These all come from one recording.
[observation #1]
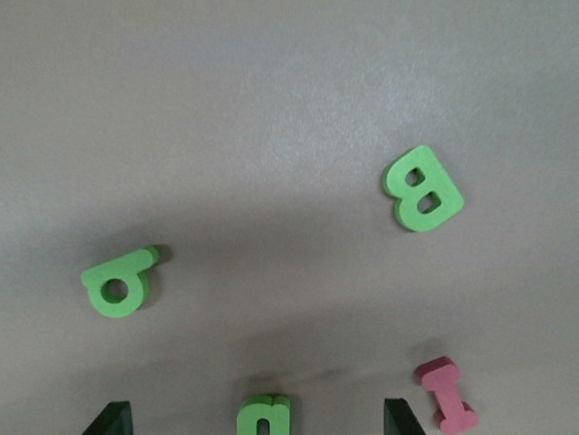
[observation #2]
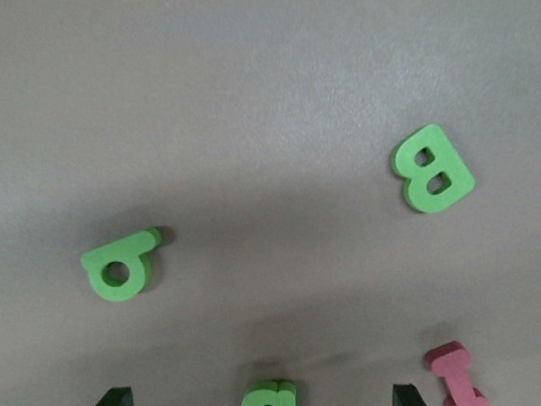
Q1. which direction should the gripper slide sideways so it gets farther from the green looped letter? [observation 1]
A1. Right

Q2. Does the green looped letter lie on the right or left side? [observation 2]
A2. Left

